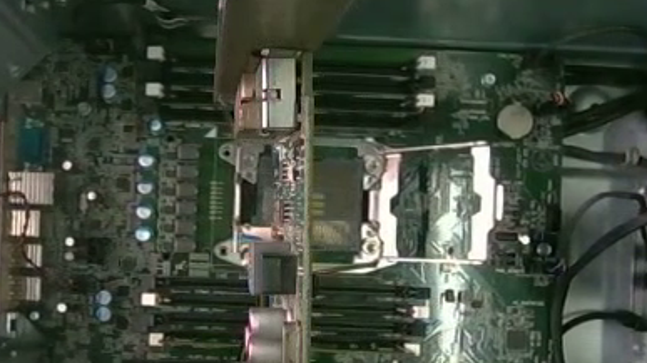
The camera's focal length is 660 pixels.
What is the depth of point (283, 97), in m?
0.13
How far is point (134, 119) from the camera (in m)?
0.37
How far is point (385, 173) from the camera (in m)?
0.36
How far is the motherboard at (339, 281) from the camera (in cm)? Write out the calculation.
Actual span: about 29.8 cm
Endpoints: (10, 271), (547, 288)
Span in pixels = sqrt((547 - 10)^2 + (288 - 271)^2) = 537 px
Depth = focal length * actual span / span in pixels = 660 * 29.8 / 537 = 36.6 cm
